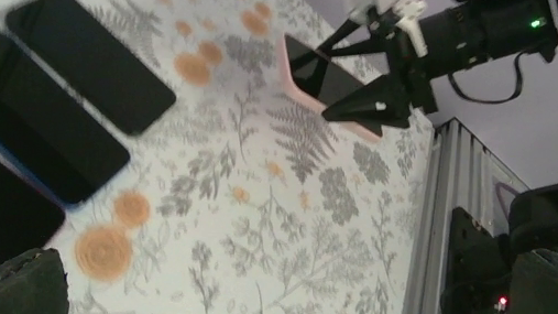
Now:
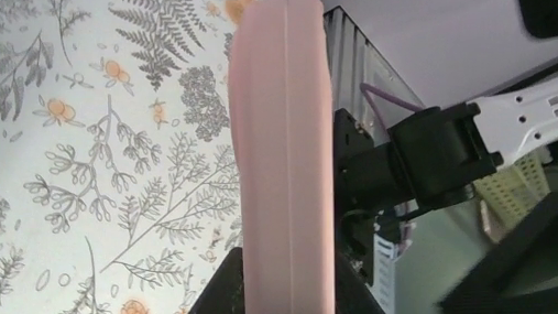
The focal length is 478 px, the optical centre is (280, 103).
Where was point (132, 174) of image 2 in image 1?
[286, 243]
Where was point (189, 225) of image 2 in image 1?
[327, 286]
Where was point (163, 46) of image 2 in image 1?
[307, 152]
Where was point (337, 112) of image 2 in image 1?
[454, 211]
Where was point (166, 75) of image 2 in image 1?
[309, 173]
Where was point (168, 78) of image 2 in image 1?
[311, 175]
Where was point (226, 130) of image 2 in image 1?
[355, 217]
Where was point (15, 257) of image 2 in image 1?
[215, 287]
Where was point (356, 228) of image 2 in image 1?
[474, 313]
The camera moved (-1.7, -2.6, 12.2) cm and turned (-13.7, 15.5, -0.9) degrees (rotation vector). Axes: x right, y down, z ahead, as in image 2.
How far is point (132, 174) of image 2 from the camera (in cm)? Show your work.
Match in image 1: (286, 243)
Lens distortion: small
Corrected for the turn = (286, 243) rotated by (13.7, -15.5, 0.9) degrees = (154, 126)
Shift in y = 126 − 174 = -48 px
Pixels from centre = 126 − 103 = 23 px
Depth = (focal length × move down − pixels from centre × move ahead) ÷ shift = (478 × (-2.6) − 23 × 12.2) ÷ (-48) = (-1242.8 − 280.6) ÷ (-48) = -1523.4 ÷ (-48) = 31.7 cm
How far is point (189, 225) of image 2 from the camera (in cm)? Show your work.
Match in image 1: (327, 286)
Lens distortion: small
Corrected for the turn = (327, 286) rotated by (13.7, -15.5, 0.9) degrees = (195, 164)
Shift in y = 164 − 225 = -61 px
Pixels from centre = 164 − 103 = 61 px
Depth = (focal length × move down − pixels from centre × move ahead) ÷ shift = (478 × (-2.6) − 61 × 12.2) ÷ (-61) = (-1242.8 − 744.2) ÷ (-61) = -1987 ÷ (-61) = 32.6 cm
